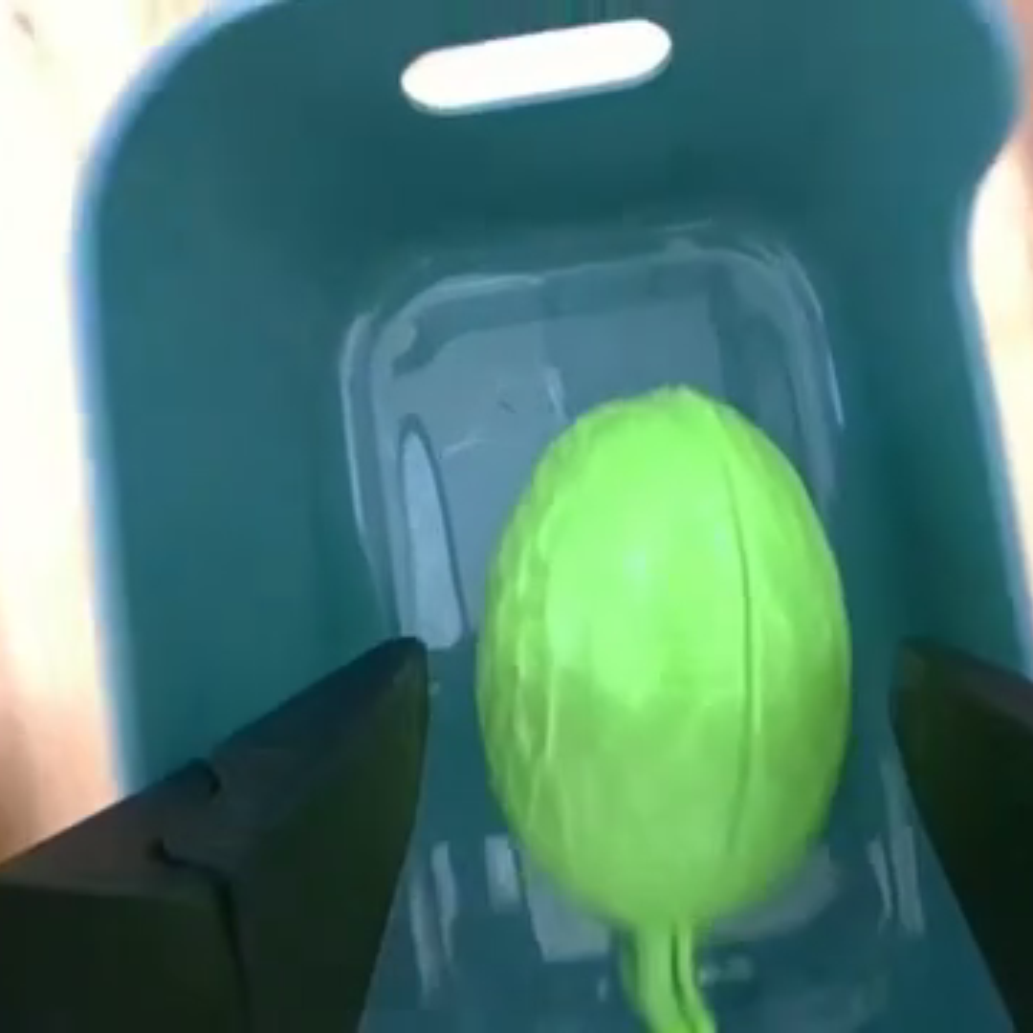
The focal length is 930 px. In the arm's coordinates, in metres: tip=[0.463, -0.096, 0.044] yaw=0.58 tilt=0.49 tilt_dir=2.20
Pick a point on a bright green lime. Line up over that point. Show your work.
Bright green lime: pixel (664, 684)
Spot straight below the gripper: (670, 687)
Error right in the picture ≈ -0.001 m
Error up in the picture ≈ 0.001 m
Picture right, in the arm's axes = (cos(yaw), sin(yaw)) = (cos(0.58), sin(0.58)) = (0.836, 0.548)
Picture up, in the arm's axes = (-sin(yaw), cos(yaw)) = (-0.548, 0.836)
Move = error right × picture right + error up × picture up = -0.001 × (0.836, 0.548) + 0.001 × (-0.548, 0.836) = (-0.001, 0.000) m
Goal = tip + move = (0.463, -0.096) + (-0.001, 0.000) = (0.462, -0.096) m
Distance to move = √((-0.001)² + 0.000²) = 0.001 m
Lined up before moving (within 0.02 m)? 0.001 < 0.02, so yes
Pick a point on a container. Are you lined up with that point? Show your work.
Container: pixel (394, 274)
Spot straight below the gripper: (670, 687)
Error right in the picture ≈ -0.042 m
Error up in the picture ≈ 0.064 m
Picture right, in the arm's axes = (cos(yaw), sin(yaw)) = (cos(0.58), sin(0.58)) = (0.836, 0.548)
Picture up, in the arm's axes = (-sin(yaw), cos(yaw)) = (-0.548, 0.836)
Move = error right × picture right + error up × picture up = -0.042 × (0.836, 0.548) + 0.064 × (-0.548, 0.836) = (-0.070, 0.030) m
Goal = tip + move = (0.463, -0.096) + (-0.070, 0.030) = (0.393, -0.066) m
Distance to move = √((-0.070)² + 0.030²) = 0.076 m
Lined up (within 0.02 m)? 0.076 ≥ 0.02, so no
